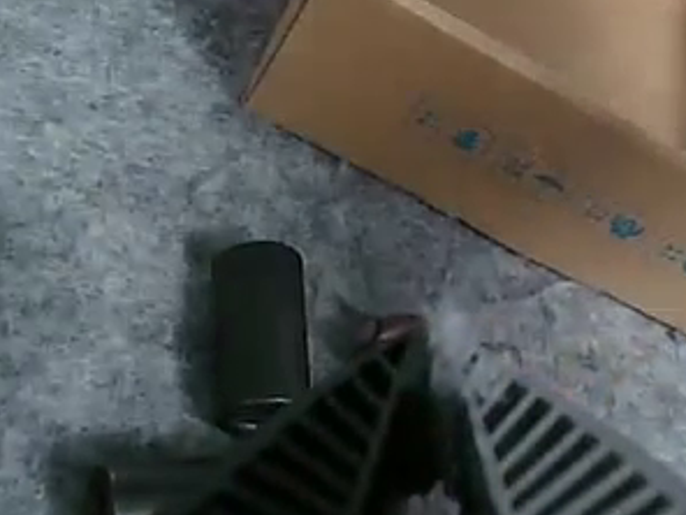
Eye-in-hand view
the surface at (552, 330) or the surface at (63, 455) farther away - the surface at (552, 330)
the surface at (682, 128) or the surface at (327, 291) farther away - the surface at (682, 128)
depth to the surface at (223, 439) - 20 cm
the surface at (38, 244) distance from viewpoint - 20 cm
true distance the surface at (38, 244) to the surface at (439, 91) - 8 cm
